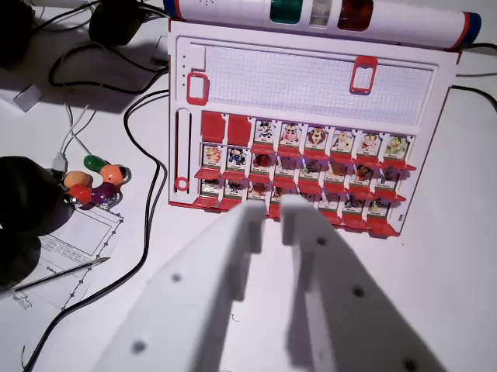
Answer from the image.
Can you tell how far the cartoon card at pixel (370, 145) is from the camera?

about 316mm

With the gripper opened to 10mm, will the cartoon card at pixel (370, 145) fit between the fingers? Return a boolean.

false

